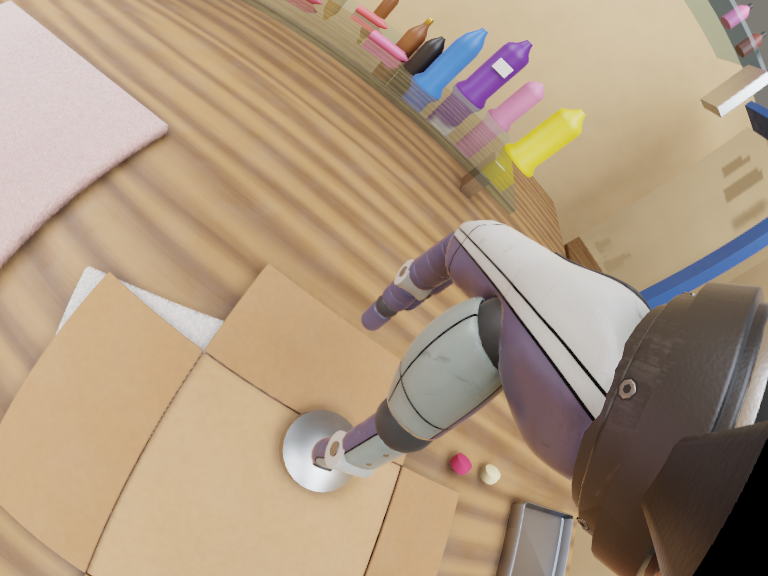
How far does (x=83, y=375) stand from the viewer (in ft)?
0.469

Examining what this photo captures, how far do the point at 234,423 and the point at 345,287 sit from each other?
0.595 feet

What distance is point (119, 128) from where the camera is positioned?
0.220 meters

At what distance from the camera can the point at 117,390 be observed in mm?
156

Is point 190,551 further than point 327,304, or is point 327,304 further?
point 327,304

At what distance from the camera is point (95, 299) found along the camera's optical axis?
0.167m

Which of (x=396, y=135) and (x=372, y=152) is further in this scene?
(x=396, y=135)

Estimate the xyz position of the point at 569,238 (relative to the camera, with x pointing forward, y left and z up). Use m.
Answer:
(1.373, -0.904, 0.241)

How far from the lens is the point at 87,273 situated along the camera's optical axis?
17.2 cm

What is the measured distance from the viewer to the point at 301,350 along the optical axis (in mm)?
259

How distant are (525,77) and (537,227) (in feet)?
2.088

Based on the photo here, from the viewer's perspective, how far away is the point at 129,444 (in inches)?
5.76

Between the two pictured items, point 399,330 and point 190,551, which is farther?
point 399,330

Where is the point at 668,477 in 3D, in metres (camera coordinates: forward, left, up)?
(0.021, -0.031, -0.021)

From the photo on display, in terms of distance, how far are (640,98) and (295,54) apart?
124.6cm

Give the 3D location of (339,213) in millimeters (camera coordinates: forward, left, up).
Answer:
(380, 54, 90)

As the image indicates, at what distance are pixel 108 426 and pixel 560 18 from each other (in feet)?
4.789

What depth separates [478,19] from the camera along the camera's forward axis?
2.779ft

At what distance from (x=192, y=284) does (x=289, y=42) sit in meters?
0.577

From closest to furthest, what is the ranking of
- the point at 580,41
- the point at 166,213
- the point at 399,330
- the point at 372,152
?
the point at 166,213 < the point at 399,330 < the point at 372,152 < the point at 580,41

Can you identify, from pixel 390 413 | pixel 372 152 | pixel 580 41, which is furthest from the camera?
pixel 580 41

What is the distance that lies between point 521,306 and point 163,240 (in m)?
0.282

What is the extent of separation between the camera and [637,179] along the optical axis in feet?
3.406
